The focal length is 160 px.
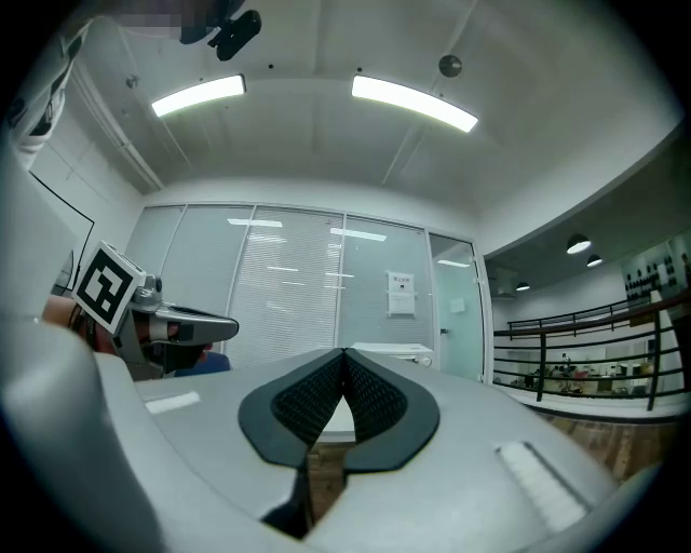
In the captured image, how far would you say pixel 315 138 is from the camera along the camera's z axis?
1896 millimetres

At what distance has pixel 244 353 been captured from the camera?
127.3cm

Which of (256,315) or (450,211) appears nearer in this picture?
(256,315)

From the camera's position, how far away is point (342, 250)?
5.673ft

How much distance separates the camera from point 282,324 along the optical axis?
4.637 ft

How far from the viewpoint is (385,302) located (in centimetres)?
162.8

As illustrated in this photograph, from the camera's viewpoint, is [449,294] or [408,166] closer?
[449,294]

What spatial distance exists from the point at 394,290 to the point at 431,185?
6.171 feet

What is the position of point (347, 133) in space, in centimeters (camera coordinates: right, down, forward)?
(1.1, -187.8, 182.1)

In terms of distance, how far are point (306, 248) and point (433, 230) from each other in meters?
1.659

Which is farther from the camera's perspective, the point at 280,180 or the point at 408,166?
the point at 408,166

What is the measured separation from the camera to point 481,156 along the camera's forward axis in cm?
181.3

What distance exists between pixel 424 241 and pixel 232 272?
2.256 m

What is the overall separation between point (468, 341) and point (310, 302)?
2.092 metres

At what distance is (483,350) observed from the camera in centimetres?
163.8

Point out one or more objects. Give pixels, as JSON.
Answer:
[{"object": "oven", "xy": [391, 352]}]

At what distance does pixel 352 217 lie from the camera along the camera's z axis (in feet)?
6.146

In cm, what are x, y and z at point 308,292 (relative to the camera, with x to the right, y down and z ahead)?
(-37.0, 20.6, 154.2)
